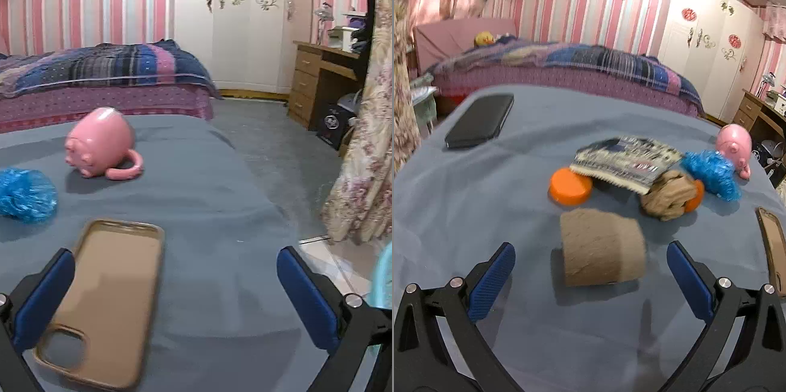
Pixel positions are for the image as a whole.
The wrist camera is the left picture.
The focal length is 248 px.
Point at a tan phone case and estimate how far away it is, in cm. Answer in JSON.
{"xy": [110, 298], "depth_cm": 16.6}
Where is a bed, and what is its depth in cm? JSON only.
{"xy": [59, 86], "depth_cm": 104.2}
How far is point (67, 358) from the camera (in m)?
0.122
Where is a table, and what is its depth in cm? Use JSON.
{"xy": [206, 202], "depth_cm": 26.0}
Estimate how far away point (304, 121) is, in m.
1.893
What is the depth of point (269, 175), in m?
1.248
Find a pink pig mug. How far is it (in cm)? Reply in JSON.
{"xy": [101, 144], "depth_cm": 28.3}
